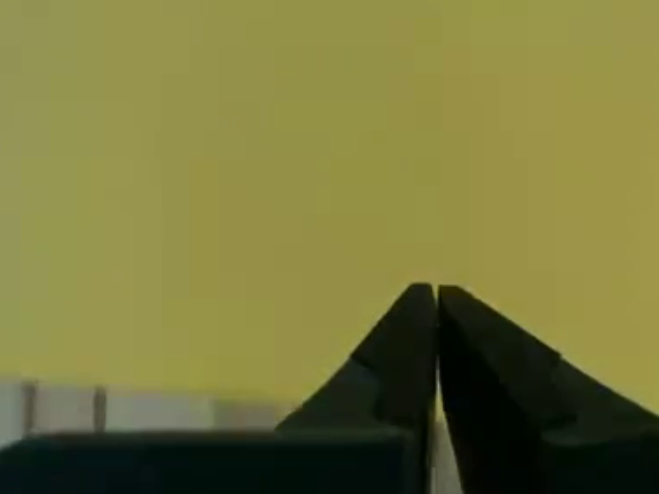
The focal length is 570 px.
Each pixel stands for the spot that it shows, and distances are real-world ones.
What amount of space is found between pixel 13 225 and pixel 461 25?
20.0 centimetres

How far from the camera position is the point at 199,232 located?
239mm

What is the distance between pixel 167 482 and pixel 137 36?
23.0cm

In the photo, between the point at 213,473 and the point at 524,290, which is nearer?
the point at 213,473

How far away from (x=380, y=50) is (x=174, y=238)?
11.2cm

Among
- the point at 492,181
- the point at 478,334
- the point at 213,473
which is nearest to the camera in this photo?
the point at 213,473

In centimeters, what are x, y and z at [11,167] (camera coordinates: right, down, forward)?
(-13.1, -3.3, 24.8)

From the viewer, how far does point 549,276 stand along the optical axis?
0.217 metres

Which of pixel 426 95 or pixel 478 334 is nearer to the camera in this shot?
pixel 478 334

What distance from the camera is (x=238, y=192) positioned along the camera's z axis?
0.235m

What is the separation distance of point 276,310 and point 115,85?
11.2 cm

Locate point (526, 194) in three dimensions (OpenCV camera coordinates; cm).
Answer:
(7.7, -2.0, 21.5)

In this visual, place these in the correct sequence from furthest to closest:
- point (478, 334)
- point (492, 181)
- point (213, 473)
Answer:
point (492, 181) → point (478, 334) → point (213, 473)

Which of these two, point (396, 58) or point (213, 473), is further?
point (396, 58)

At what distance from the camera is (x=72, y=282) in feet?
0.808

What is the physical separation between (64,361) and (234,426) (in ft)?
0.251

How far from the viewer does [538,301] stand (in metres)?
0.221

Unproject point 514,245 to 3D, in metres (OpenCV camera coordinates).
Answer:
(0.073, -0.001, 0.218)

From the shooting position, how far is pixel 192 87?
0.761 feet

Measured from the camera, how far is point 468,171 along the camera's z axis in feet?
0.717

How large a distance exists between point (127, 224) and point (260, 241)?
5.6 centimetres

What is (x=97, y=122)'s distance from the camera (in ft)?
0.787

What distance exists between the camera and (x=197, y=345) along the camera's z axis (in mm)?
243
